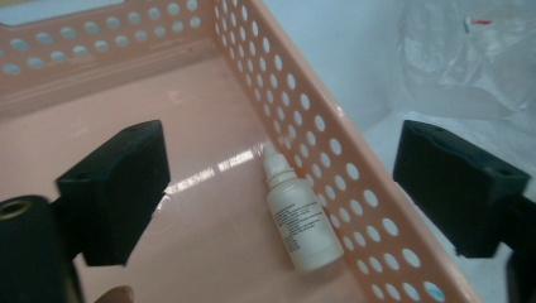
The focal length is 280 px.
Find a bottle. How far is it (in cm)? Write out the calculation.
Pixel: (304, 221)
Opposite edges: (265, 146), (323, 267)
Apparent span = √((323 − 265)² + (267 − 146)²) = 134 px
True span ≈ 8.2 cm
Depth = focal length × true span / apparent span = 280 × 8.2 / 134 = 17.1 cm
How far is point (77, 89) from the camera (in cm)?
21.2
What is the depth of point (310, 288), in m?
0.170
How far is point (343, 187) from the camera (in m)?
0.146
